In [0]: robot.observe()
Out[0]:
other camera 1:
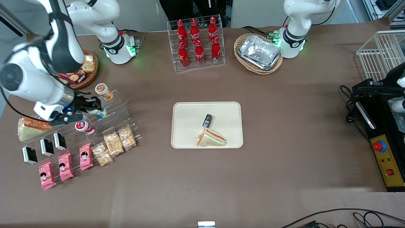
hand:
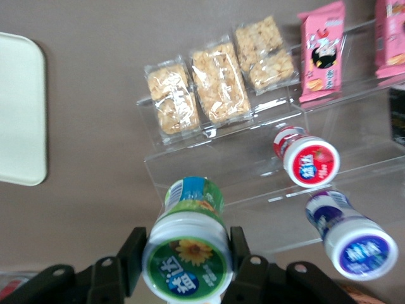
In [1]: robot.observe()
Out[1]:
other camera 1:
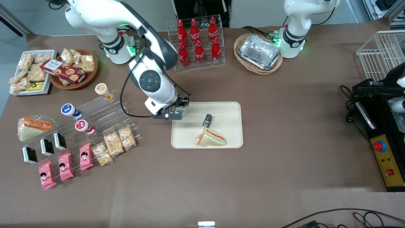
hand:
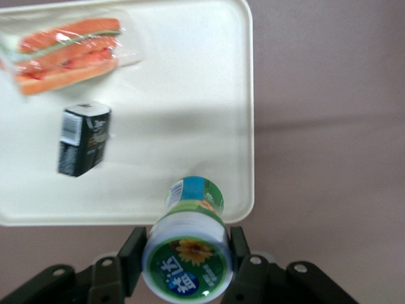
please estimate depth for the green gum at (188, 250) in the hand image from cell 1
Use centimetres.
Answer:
13.6cm
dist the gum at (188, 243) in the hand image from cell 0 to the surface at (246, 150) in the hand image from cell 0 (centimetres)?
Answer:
30.9cm
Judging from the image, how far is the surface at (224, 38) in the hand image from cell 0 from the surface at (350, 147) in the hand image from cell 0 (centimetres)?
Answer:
28.3cm
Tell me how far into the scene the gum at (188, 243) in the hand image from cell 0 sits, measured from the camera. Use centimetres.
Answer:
13.3cm
